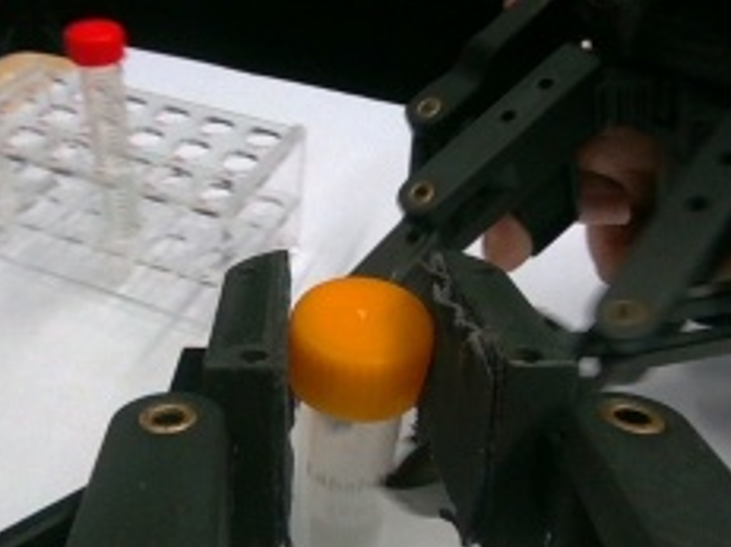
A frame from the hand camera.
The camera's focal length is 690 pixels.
Query: Along the viewing direction, how far away is the orange cap at x=359, y=343?
Result: 4.0 inches
Query: Could you estimate how far the point at x=393, y=245 is from the camera?
Result: 5.7 inches
Query: Looking at this photo, would you say the point at x=270, y=20 is nearer to the camera than the point at x=374, y=365? Answer yes or no.
Result: no
Query: how far is the orange cap at x=359, y=343 from the point at x=140, y=96 in real life
Result: 11.1 inches
Query: Which is further into the scene, the point at x=460, y=444 or the point at x=204, y=140?
Result: the point at x=204, y=140
Query: What depth does the camera see the point at x=140, y=96 at?
Result: 13.4 inches
Query: Depth estimate for the point at x=232, y=14, please.
Result: 44.1 inches
